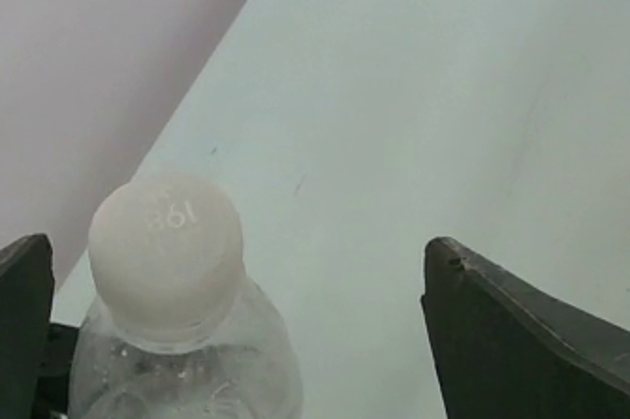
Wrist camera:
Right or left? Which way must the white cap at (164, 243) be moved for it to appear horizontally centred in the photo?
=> Right
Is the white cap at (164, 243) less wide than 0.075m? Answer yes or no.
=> Yes
